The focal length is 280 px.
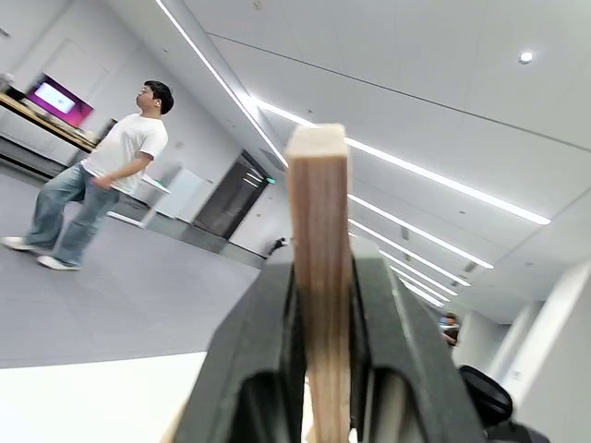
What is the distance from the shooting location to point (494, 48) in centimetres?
170.2

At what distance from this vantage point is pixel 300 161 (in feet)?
0.211

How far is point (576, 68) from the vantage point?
1528 millimetres

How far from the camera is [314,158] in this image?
0.064m

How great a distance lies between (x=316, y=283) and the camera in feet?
0.236

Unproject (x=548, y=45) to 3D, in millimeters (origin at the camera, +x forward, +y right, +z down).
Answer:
(1522, 1337, -1064)

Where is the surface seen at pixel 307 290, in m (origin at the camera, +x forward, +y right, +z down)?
(0.073, 0.000, 0.014)

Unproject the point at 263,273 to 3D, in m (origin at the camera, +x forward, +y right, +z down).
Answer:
(0.078, -0.013, 0.011)

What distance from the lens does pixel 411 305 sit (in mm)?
65

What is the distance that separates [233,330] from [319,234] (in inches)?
1.15

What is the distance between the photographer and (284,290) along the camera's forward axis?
7.1cm

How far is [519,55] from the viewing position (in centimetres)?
165.5

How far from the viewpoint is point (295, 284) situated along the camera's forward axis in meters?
0.075
